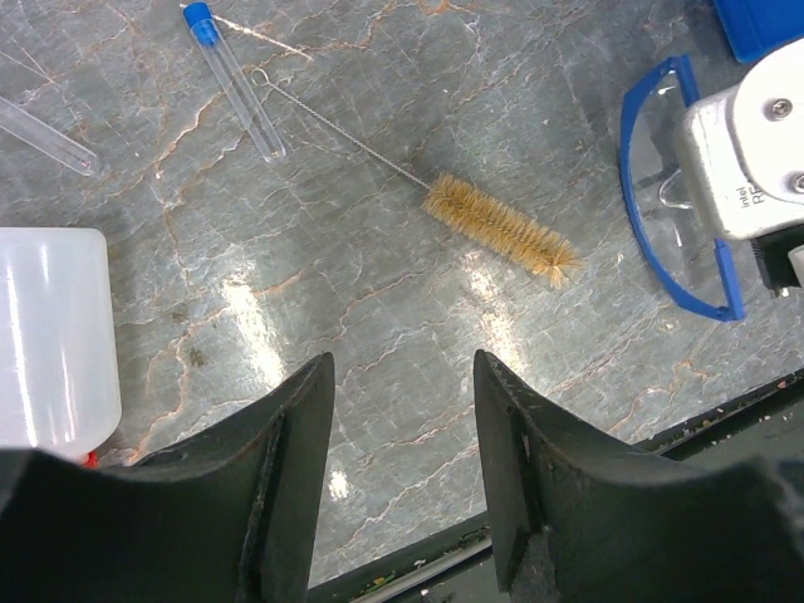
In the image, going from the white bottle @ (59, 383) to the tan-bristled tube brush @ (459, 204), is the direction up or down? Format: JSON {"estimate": "up"}
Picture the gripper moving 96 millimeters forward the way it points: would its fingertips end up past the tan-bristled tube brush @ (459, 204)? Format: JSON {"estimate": false}
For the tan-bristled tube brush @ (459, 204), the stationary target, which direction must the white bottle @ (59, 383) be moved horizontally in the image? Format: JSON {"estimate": "right"}
